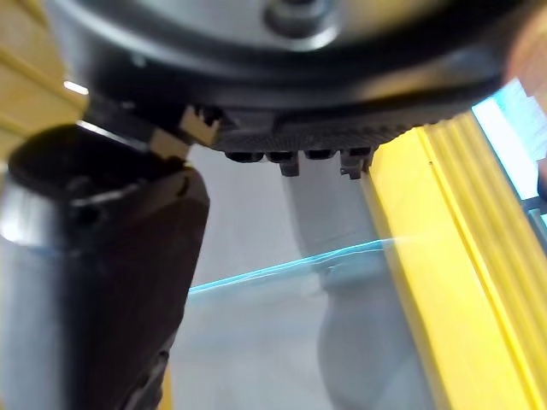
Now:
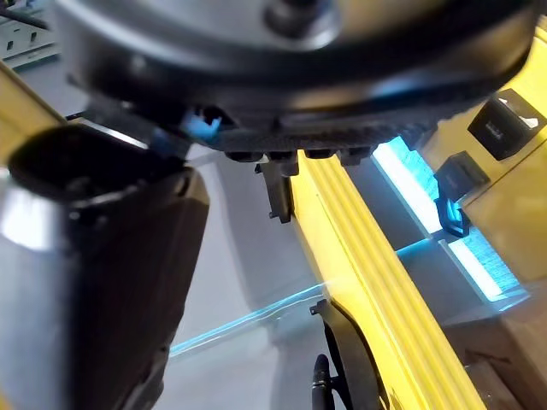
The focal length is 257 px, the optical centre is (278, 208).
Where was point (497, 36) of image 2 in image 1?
moved
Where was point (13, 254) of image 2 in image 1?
moved
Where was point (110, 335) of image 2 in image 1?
on the gripper
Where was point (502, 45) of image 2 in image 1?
moved
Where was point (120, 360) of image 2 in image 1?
on the gripper
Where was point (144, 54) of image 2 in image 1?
on the gripper
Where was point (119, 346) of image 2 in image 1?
on the gripper
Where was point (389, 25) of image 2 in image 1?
on the gripper
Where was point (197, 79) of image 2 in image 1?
on the gripper
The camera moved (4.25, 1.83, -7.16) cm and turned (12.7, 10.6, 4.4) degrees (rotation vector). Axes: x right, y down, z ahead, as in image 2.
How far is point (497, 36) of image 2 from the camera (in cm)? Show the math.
Same point in image 1: it moved, so can't triangulate
Estimated depth: about 4.5 cm
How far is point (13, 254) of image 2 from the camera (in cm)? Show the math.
Same point in image 1: it moved, so can't triangulate
Estimated depth: about 4.9 cm
